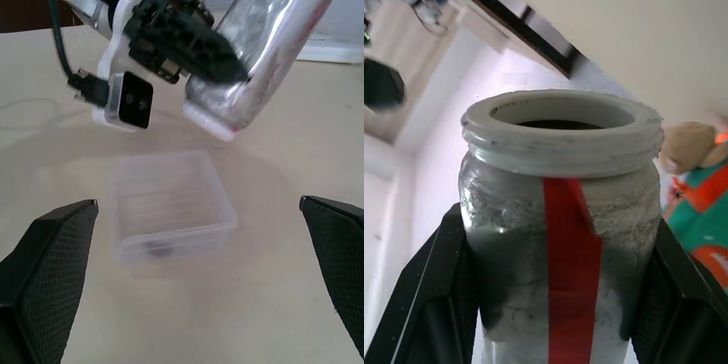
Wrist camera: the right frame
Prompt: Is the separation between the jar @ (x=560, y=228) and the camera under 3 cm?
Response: no

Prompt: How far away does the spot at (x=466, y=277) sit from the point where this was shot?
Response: Around 7 cm.

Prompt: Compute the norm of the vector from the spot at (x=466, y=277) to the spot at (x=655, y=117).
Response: I'd say 6 cm.

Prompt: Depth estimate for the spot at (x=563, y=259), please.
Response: The depth is 6 cm.

